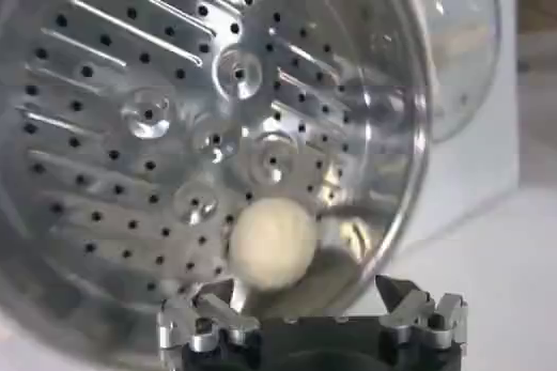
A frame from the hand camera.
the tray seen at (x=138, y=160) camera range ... 24.8 cm
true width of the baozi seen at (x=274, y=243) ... 6.9 cm
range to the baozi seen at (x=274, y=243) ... 27.4 cm
